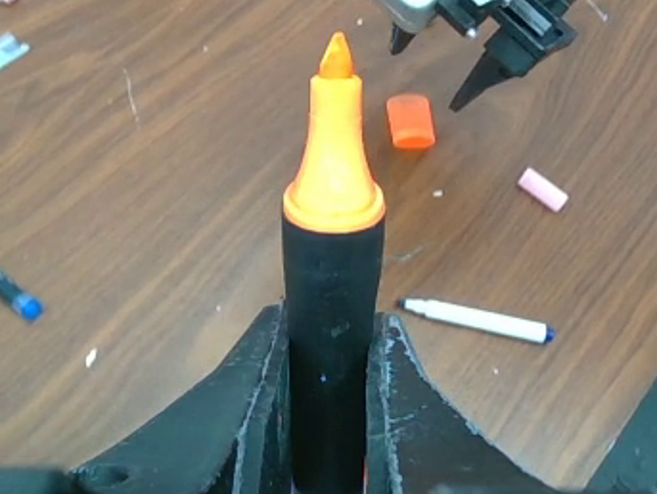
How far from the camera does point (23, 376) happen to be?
37.6 cm

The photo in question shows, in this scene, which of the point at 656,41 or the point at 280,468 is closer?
the point at 280,468

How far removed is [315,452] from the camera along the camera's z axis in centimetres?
12.8

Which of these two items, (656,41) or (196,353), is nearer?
(196,353)

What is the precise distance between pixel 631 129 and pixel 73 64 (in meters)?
0.361

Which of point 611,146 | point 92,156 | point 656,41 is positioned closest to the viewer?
point 92,156

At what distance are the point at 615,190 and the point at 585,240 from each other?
1.79 inches

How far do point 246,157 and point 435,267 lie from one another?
128 mm

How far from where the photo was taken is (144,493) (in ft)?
0.225

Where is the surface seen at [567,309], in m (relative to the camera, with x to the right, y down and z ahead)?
(0.137, 0.035, 0.421)

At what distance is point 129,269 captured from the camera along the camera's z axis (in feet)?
1.331

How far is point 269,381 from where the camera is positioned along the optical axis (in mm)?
107

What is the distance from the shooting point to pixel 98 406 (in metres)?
0.373

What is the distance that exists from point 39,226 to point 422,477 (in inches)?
14.74

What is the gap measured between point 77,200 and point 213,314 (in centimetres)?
10.2

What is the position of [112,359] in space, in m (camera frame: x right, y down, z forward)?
(-0.108, 0.055, 0.384)

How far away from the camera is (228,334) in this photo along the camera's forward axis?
39.6 centimetres

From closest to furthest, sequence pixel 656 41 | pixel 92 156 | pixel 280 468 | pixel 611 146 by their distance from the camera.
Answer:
pixel 280 468 < pixel 92 156 < pixel 611 146 < pixel 656 41

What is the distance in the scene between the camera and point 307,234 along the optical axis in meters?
0.111

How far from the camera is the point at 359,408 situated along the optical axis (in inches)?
4.97

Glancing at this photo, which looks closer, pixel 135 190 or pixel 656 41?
pixel 135 190

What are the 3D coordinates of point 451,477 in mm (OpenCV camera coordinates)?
(13, 24, 78)

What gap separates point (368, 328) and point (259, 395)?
0.026 meters
